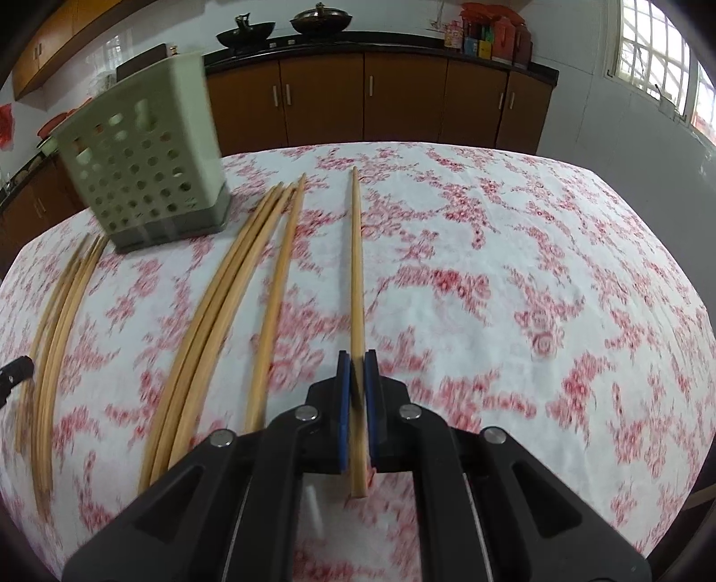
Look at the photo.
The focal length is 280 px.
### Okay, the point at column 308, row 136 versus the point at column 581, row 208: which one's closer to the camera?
The point at column 581, row 208.

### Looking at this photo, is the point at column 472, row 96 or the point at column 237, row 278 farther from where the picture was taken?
The point at column 472, row 96.

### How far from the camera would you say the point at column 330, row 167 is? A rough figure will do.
0.26 meters.

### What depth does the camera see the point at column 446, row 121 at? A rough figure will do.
1.19 meters.

